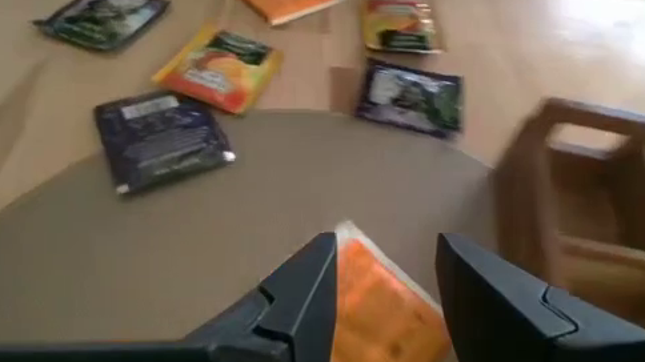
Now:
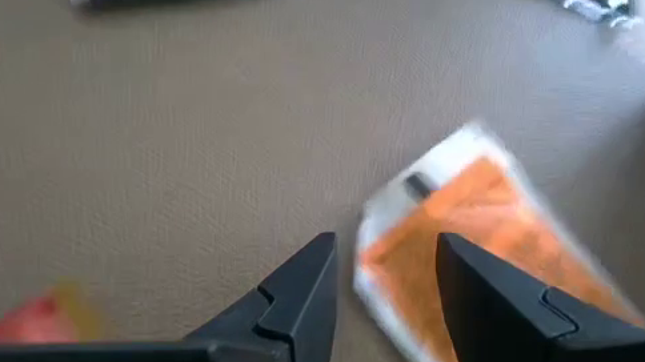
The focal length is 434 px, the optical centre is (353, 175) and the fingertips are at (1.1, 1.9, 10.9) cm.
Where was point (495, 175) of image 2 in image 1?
[362, 254]
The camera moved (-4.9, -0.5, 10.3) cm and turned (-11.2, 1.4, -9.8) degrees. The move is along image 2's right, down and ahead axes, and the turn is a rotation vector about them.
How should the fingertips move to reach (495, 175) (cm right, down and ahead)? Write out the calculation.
Match in image 1: (362, 254)
Lens distortion: small
Without the rotation = (362, 254) rotated by (11.2, -1.4, 9.8) degrees = (345, 168)
Disparity in x = 345 − 495 = -150 px
Pixels from centre = 345 − 353 = -8 px
Depth = (focal length × move right − pixels from centre × move ahead) / disparity = (434 × (-4.9) − (-8) × 10.3) / (-150) = (-2126.6 − (-82.4)) / (-150) = -2044.2 / (-150) = 13.6 cm
Right of the camera = (x − centre x) × depth / focal length = (495 − 353) × 13.6 / 434 = 4.4 cm
Down from the camera = (y − centre y) × depth / focal length = (175 − 175) × 13.6 / 434 = 0.0 cm
From the fingertips = (right, down, depth) − fingertips = (4.4, 0.0, 13.6) − (1.1, 1.9, 10.9) = (3.3, -1.9, 2.7) cm
If I closed now, would that point be between the fingertips? no
